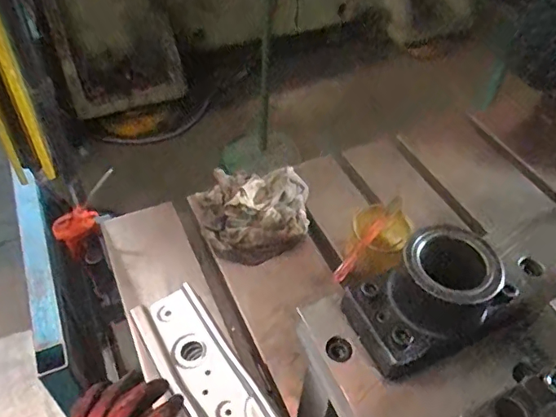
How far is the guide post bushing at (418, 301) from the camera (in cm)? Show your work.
Opposite edges: (360, 339), (497, 254)
Actual span: about 12.4 cm
Span in the image = sqrt((497 - 360)^2 + (339 - 254)^2) = 161 px
Focal length: about 500 px
Depth = focal length * actual span / span in the image = 500 * 12.4 / 161 = 38.5 cm
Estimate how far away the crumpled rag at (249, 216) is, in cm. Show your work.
Opposite edges: (189, 198), (308, 198)
Actual span: about 18.3 cm
Span in the image = 308 - 189 = 119 px
Depth = focal length * actual span / span in the image = 500 * 18.3 / 119 = 76.9 cm
